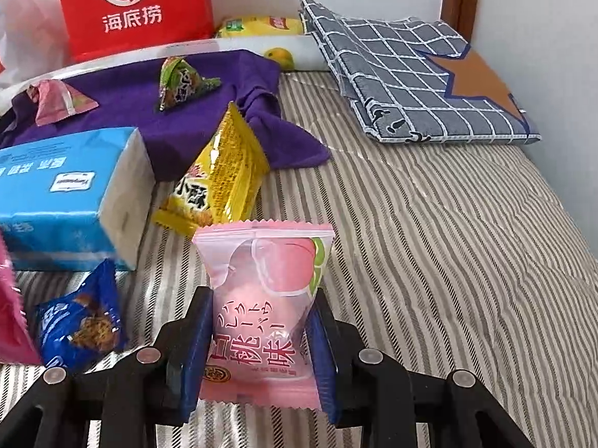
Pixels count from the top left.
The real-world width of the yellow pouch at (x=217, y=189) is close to 4.4 cm.
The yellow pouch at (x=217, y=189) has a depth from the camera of 18.1 cm.
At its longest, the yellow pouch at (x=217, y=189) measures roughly 7.9 cm.
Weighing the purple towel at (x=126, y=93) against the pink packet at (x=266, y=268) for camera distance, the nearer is the pink packet.
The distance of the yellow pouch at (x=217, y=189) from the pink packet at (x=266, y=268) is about 9.1 cm.
